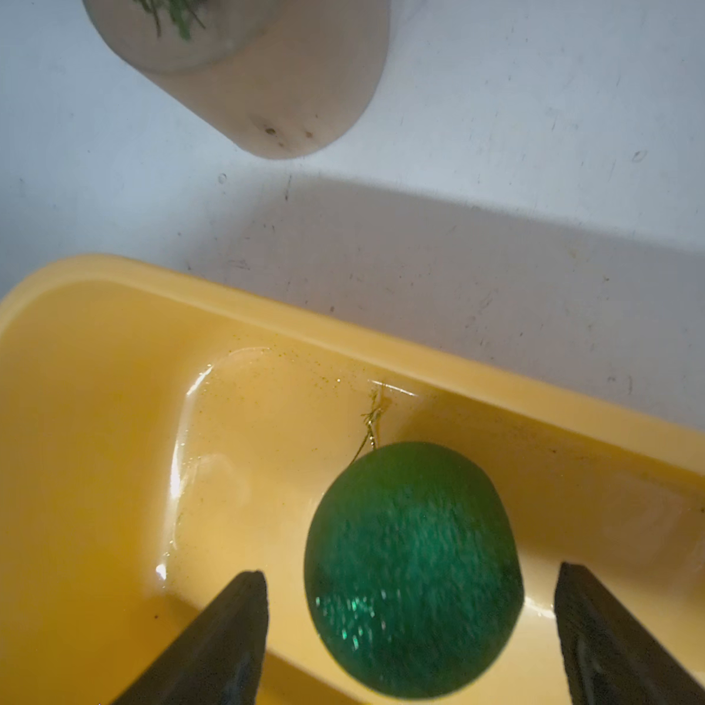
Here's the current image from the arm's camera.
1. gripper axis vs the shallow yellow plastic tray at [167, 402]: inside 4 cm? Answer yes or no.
no
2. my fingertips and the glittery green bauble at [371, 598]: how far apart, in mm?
7 mm
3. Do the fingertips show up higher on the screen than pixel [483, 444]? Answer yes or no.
no
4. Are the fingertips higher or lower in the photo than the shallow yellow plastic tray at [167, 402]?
lower
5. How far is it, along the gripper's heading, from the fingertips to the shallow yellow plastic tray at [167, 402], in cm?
7.0 cm
